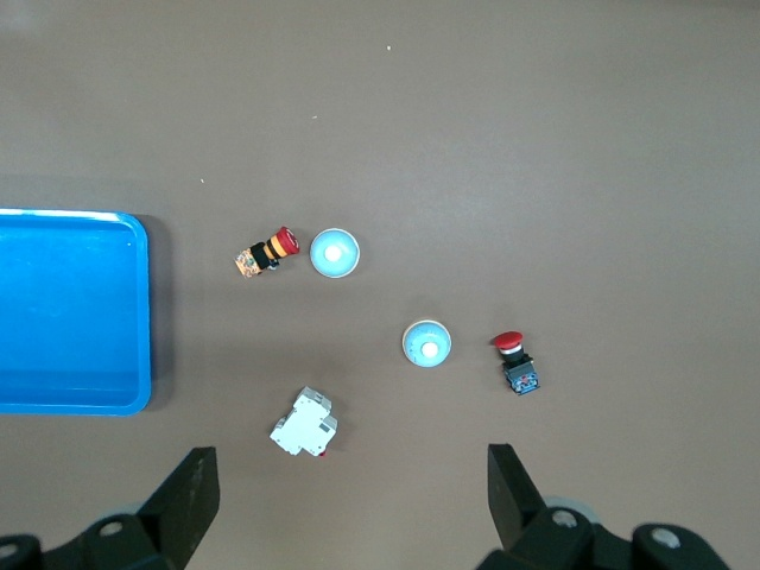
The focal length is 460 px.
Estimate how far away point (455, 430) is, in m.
0.64
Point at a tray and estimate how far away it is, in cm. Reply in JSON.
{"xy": [75, 309], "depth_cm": 60.5}
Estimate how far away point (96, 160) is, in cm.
58.8
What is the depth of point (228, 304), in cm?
61.4
